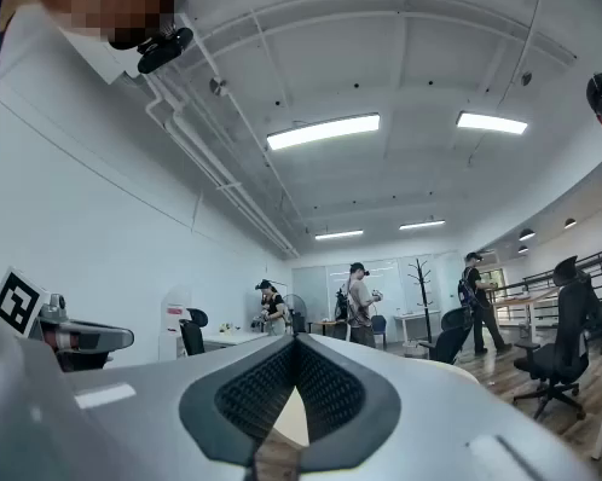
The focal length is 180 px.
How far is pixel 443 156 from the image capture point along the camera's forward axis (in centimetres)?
298.9

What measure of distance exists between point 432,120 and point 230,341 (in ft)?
14.254

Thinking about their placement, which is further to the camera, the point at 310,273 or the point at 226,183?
the point at 310,273

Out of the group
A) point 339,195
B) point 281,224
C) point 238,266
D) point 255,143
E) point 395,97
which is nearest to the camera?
point 395,97

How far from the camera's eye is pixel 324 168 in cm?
355.4

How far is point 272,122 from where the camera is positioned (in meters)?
2.406

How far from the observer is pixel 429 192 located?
13.878 ft

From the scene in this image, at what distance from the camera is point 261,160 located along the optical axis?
3195 millimetres

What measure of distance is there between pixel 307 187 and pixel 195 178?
2.471 metres

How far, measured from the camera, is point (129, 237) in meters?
1.360

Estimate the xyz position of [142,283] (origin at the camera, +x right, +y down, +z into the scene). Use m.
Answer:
(-1.543, 0.410, 1.407)

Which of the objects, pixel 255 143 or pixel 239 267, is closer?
pixel 255 143

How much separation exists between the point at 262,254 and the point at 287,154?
2286mm

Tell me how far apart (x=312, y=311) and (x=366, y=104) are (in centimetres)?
496.5

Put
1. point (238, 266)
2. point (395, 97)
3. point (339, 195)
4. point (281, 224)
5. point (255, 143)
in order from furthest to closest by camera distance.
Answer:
1. point (281, 224)
2. point (339, 195)
3. point (238, 266)
4. point (255, 143)
5. point (395, 97)

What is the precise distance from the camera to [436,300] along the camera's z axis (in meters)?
4.260

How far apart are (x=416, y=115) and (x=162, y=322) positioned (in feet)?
14.308

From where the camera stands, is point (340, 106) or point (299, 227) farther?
point (299, 227)

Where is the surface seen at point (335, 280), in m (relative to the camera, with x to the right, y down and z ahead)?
(1.023, 1.201, 5.279)

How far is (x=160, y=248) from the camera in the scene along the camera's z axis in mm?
1696

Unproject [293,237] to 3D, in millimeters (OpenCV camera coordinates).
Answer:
(-258, -100, 5941)

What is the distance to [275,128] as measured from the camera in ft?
8.209

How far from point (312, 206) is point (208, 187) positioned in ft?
9.305
